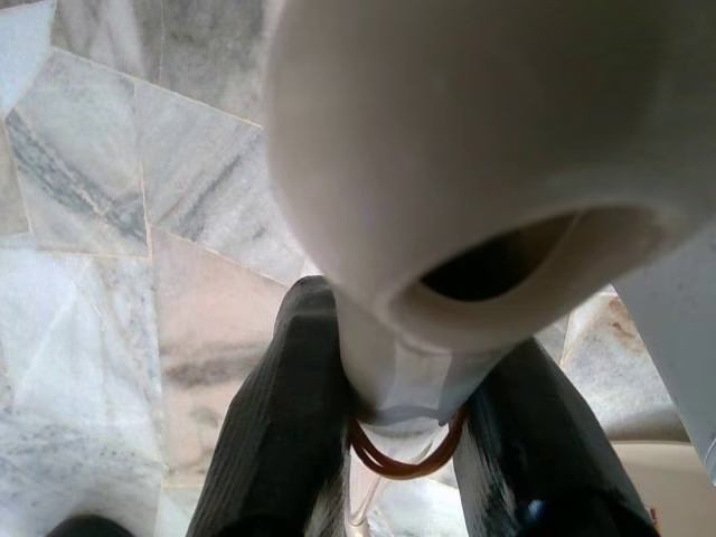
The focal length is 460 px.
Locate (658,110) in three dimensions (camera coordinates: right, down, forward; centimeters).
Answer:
(4.4, -2.3, 6.8)

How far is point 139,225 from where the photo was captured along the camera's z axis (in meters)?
0.743

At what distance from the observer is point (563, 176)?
0.064 m

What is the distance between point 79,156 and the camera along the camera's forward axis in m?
0.729

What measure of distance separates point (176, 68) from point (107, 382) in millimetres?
588

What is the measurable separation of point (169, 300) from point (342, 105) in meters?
0.785

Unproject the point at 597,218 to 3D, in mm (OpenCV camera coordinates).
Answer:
(41, -8, 79)

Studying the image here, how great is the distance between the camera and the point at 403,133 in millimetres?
64

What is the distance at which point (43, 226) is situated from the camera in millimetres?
789

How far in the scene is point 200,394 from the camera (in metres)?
0.820

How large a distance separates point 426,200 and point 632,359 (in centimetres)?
73.7

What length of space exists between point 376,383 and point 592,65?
0.054m

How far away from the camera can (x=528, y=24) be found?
6.1cm

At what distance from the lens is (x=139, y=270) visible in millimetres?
771

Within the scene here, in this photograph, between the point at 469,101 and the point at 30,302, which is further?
the point at 30,302

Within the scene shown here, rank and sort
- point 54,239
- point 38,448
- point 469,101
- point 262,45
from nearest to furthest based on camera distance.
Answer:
point 469,101, point 262,45, point 54,239, point 38,448

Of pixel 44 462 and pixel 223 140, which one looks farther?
pixel 44 462

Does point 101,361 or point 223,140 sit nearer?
point 223,140

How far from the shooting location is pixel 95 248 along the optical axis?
0.778 m

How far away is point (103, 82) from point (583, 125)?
2.606 feet

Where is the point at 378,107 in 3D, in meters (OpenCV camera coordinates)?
(0.002, -0.022, 0.064)

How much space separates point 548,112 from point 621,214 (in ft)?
0.094

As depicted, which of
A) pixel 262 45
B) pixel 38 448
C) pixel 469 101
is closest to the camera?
pixel 469 101
